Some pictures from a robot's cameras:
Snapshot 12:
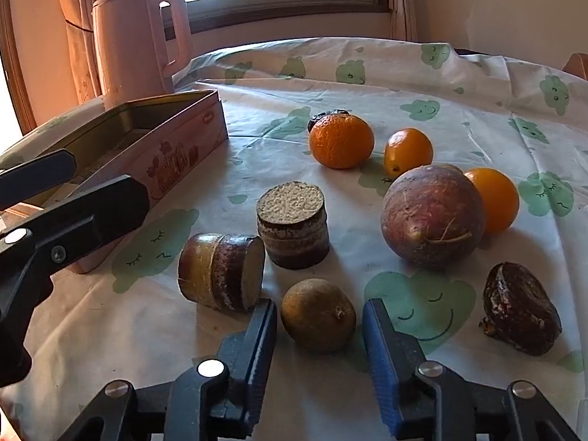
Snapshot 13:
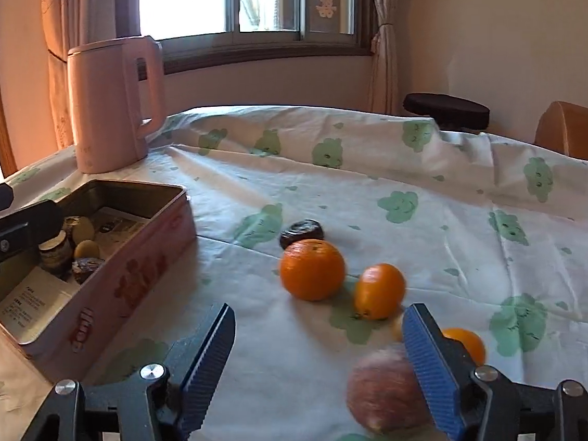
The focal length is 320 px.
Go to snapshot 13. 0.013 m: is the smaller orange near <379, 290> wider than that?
yes
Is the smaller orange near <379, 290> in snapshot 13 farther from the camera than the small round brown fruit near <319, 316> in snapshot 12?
yes
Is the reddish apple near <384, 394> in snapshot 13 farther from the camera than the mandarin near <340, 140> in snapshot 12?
no
